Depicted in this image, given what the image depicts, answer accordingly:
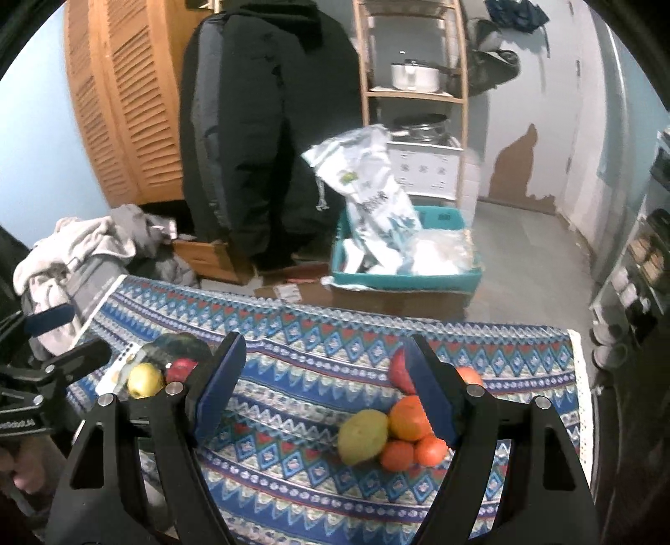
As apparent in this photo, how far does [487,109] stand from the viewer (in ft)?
2.312

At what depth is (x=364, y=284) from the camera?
1.852 feet

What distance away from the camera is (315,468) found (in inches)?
10.76

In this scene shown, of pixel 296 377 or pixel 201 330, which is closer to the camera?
pixel 296 377

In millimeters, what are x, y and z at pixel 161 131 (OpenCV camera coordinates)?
(-530, -454, 629)

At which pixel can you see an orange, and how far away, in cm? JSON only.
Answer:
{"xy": [408, 417], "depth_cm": 27.5}

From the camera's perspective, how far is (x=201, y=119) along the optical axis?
0.512m

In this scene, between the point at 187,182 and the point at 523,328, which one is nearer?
the point at 523,328

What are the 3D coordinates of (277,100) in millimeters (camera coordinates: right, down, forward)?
(-107, -392, 496)

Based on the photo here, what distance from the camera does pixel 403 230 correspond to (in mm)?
605

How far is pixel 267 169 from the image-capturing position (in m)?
0.572

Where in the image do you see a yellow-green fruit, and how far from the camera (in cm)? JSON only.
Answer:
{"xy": [362, 436], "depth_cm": 25.9}

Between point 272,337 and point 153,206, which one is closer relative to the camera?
point 272,337

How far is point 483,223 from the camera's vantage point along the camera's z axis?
4.048 ft

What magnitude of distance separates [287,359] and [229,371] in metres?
0.319

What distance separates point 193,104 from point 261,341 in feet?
2.015

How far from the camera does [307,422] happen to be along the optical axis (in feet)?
1.065

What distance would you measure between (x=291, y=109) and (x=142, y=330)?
0.622 m

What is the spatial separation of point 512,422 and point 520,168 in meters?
1.735
